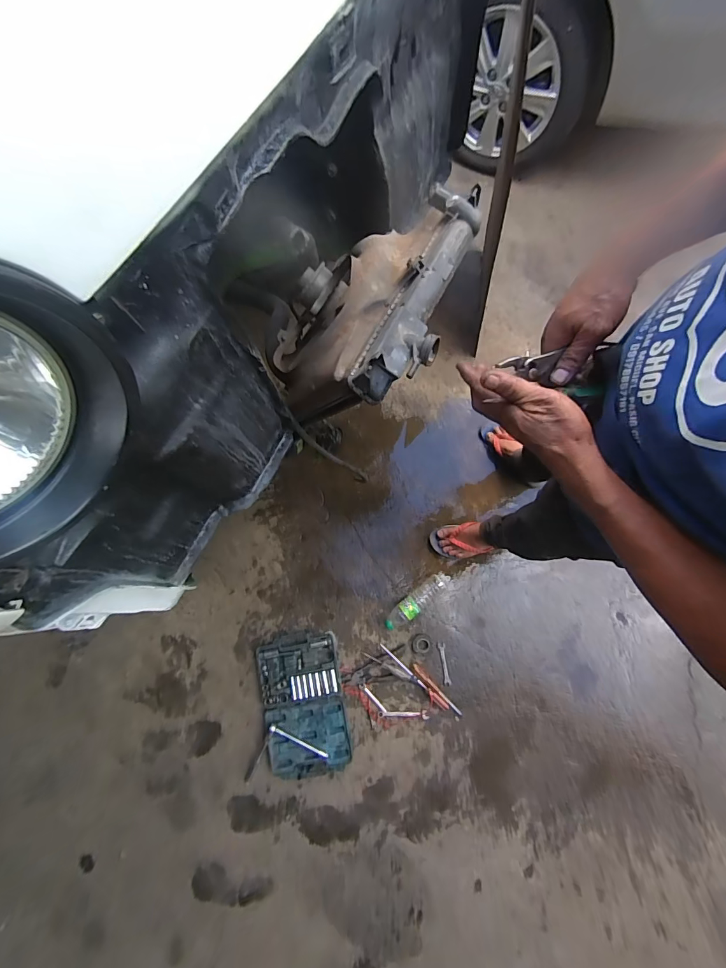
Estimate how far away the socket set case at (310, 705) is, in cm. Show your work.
Opposite edges: (291, 633), (313, 775)
Real size parallel to the image plane ≈ 43.5 cm
Size in the image = sqrt((313 - 291)^2 + (775 - 633)^2) = 144 px
Focal length ≈ 390 px
Distance = focal length * real size / size in the image = 390 * 43.5 / 144 = 117.8 cm
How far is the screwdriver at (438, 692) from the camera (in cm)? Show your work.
Opposite edges: (412, 664), (459, 717)
Real size parallel to the image plane ≈ 22.0 cm
Size in the image = sqrt((459 - 412)^2 + (717 - 664)^2) = 71 px
Distance = focal length * real size / size in the image = 390 * 22.0 / 71 = 120.8 cm
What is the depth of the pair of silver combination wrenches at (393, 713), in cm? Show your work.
Opposite edges: (359, 690), (425, 717)
Real size parallel to the image plane ≈ 21.8 cm
Size in the image = sqrt((425 - 359)^2 + (717 - 690)^2) = 71 px
Distance = focal length * real size / size in the image = 390 * 21.8 / 71 = 119.7 cm
